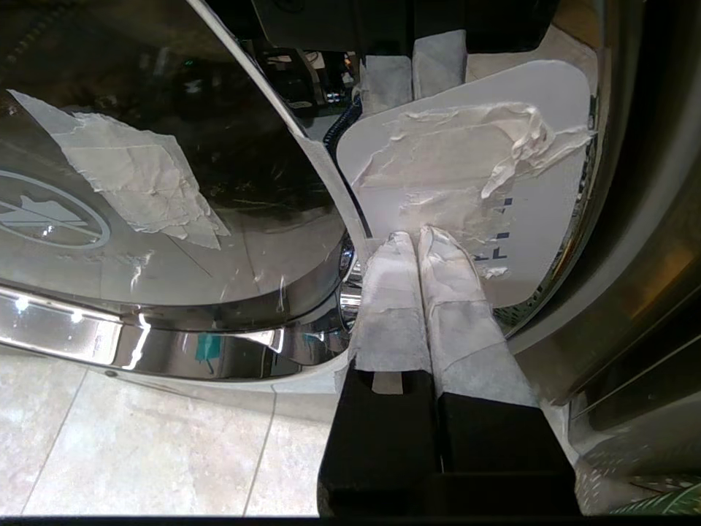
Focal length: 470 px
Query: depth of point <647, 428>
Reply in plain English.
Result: The range from the camera to point <647, 428> is 0.371 m.
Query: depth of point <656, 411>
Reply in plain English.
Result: The range from the camera to point <656, 411> is 0.341 m.
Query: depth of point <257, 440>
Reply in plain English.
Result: The range from the camera to point <257, 440> is 0.688 m.
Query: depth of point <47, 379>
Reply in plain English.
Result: The range from the camera to point <47, 379> is 0.806 m.
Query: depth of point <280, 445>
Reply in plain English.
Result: The range from the camera to point <280, 445> is 0.678 m.
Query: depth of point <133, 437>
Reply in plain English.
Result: The range from the camera to point <133, 437> is 0.731 m.
